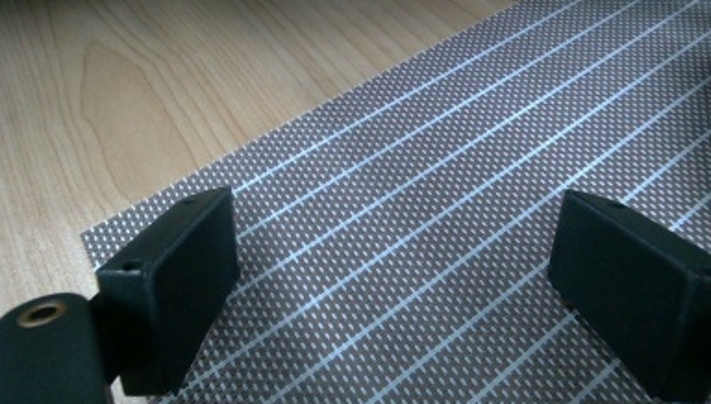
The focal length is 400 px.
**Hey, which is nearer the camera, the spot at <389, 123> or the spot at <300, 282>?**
The spot at <300, 282>

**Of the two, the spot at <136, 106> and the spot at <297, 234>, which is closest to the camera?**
The spot at <297, 234>

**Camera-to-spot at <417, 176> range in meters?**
0.114 m

